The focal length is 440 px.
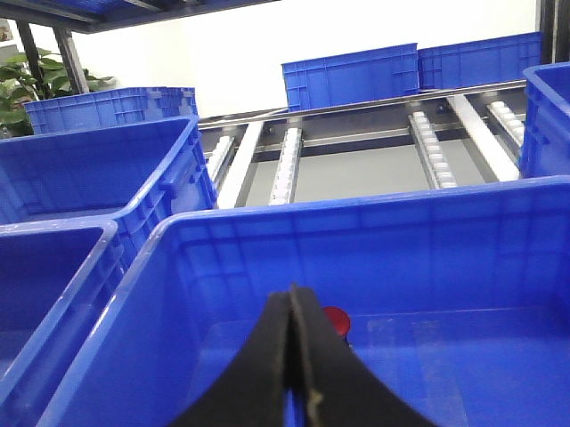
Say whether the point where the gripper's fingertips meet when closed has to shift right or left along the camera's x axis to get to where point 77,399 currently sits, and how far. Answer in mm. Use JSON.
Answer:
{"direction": "left", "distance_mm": 144}

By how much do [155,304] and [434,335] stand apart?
299 millimetres

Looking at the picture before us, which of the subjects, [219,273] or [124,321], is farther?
[219,273]

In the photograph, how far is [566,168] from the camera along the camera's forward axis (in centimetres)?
55.8

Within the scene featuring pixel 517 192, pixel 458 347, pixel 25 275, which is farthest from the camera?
pixel 25 275

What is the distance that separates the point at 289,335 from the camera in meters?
0.091

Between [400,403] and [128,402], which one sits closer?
[400,403]

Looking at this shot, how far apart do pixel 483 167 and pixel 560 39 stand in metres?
1.188

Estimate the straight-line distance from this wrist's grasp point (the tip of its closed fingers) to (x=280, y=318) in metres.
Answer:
0.022

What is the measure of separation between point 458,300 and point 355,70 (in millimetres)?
1073

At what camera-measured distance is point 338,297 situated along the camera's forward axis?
0.510 meters

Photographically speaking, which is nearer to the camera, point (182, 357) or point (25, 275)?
point (182, 357)

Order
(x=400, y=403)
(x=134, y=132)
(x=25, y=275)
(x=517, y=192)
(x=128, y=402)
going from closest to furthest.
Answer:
(x=400, y=403) < (x=128, y=402) < (x=517, y=192) < (x=25, y=275) < (x=134, y=132)

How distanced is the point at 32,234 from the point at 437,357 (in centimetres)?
46.7

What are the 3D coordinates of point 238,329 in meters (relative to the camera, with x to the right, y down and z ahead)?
(-0.054, 0.155, 0.538)

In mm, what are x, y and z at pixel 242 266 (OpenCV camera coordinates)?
(-45, 72, 500)

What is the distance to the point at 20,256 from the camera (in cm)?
52.6

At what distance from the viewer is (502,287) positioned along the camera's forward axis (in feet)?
1.575

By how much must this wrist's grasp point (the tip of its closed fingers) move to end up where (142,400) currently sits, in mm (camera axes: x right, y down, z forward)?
(-125, 139, 267)

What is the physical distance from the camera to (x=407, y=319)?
507 millimetres

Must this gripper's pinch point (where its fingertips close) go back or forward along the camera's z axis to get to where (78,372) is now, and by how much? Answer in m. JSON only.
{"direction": "forward", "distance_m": 0.202}

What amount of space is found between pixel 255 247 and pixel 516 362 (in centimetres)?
28.8

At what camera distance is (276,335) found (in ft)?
0.290

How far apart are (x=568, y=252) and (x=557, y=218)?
38 millimetres

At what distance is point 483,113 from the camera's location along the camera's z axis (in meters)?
1.033

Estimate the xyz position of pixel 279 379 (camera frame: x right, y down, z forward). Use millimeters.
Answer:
(0, 30, 74)

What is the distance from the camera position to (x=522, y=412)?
15.80 inches
